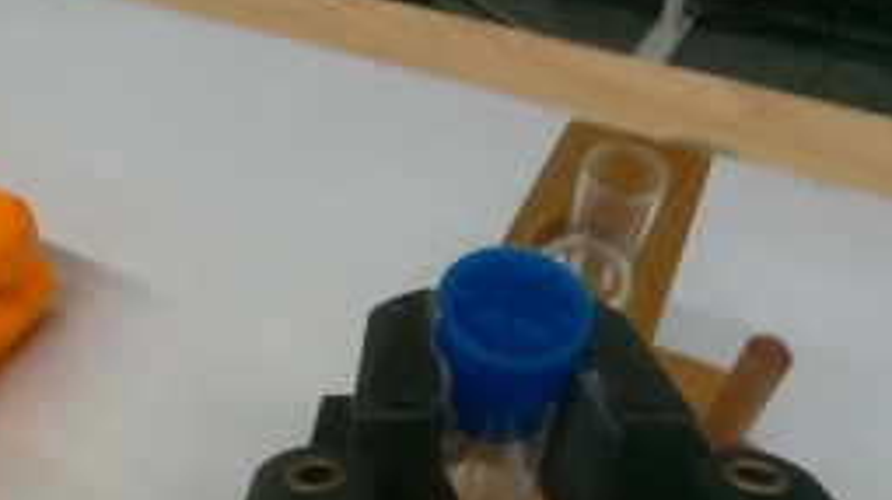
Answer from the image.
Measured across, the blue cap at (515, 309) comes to 0.017 m.
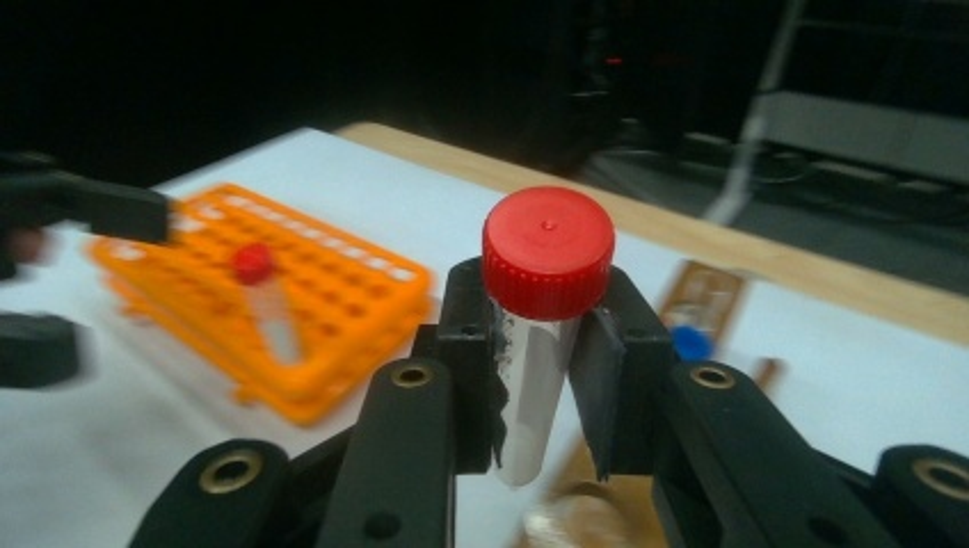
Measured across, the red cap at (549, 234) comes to 0.020 m.
